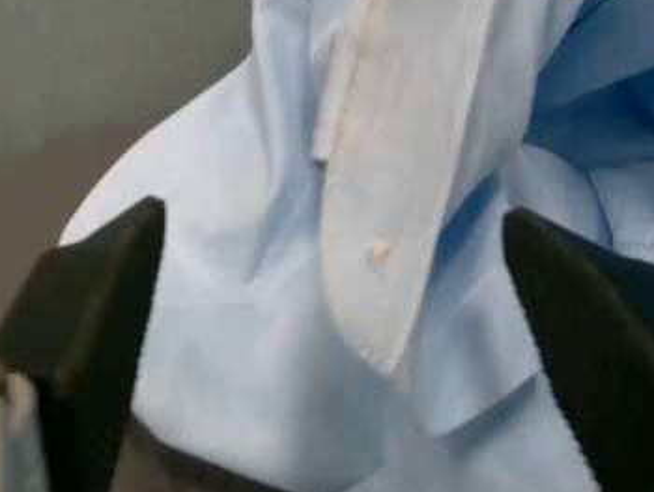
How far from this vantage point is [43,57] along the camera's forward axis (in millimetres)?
376

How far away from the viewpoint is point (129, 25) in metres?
0.397

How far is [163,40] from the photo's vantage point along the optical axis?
414 mm

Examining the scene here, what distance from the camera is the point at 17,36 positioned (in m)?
0.364

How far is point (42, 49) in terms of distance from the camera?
1.228ft
